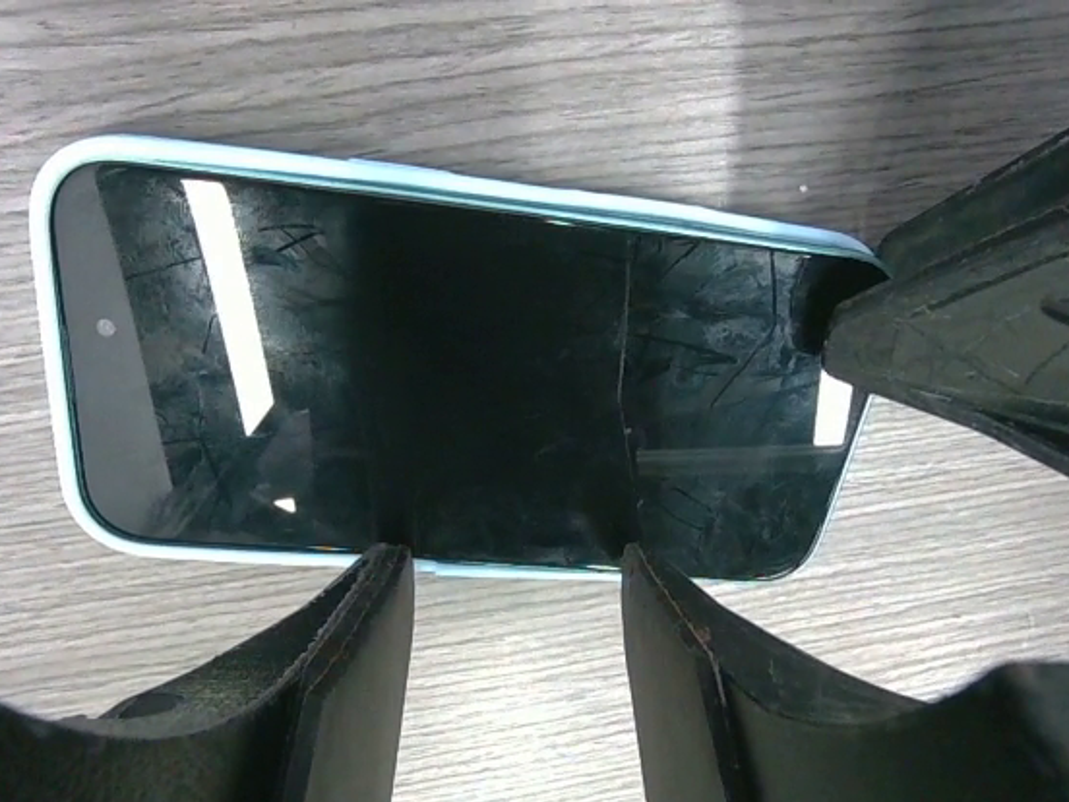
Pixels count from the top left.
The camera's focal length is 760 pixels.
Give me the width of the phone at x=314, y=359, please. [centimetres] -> 7.7 centimetres.
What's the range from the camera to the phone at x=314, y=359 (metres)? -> 0.139 metres.
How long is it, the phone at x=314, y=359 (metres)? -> 0.157 metres.
